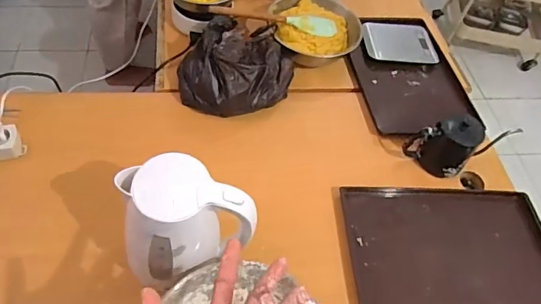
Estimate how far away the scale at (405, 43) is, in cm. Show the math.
Opposite edges: (363, 41), (433, 45)
Physical span ≈ 17.5 cm
Apparent span = √((433 - 363)² + (45 - 41)²) = 70 px
Focal length ≈ 450 px
Depth = focal length × physical span / apparent span = 450 × 17.5 / 70 = 112.5 cm
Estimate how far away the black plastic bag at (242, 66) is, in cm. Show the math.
Opposite edges: (177, 68), (294, 68)
Physical span ≈ 24.7 cm
Apparent span = 294 - 177 = 117 px
Depth = focal length × physical span / apparent span = 450 × 24.7 / 117 = 95.0 cm
